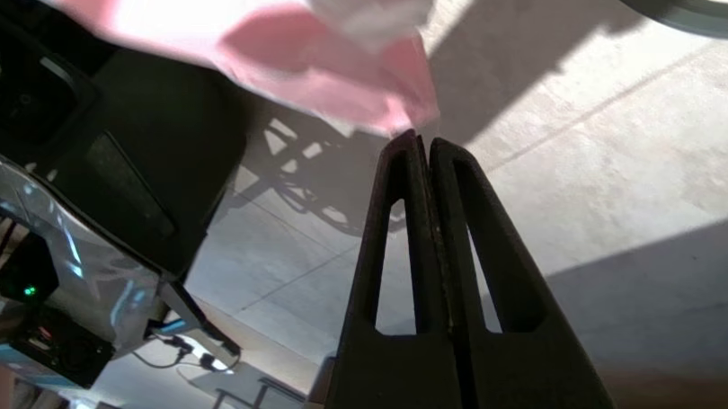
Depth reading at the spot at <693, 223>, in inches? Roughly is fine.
The depth of the spot at <693, 223> is 21 inches.
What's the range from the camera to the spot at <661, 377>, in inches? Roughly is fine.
Along the camera's viewing axis, the spot at <661, 377> is 31 inches out.
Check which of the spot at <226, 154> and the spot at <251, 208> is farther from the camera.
Seen from the camera, of the spot at <226, 154> and the spot at <251, 208> the further one is the spot at <251, 208>.
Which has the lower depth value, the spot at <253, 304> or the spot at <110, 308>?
Between the spot at <253, 304> and the spot at <110, 308>, the one that comes first in depth is the spot at <110, 308>.
